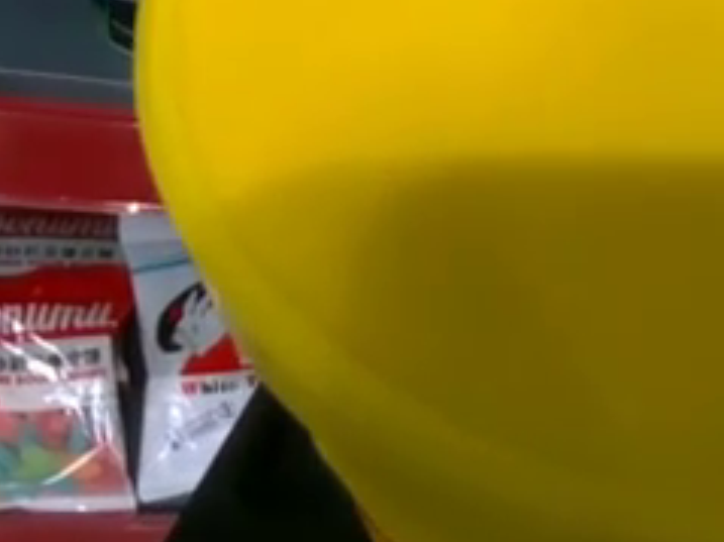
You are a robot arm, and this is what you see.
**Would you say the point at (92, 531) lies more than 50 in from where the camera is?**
no

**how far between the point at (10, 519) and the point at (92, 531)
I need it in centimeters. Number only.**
5.1

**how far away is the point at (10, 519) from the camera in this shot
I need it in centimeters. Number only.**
71.4

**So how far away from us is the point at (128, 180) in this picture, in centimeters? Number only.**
38.8

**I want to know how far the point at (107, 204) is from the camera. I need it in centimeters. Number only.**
39.5

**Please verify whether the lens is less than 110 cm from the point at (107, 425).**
yes

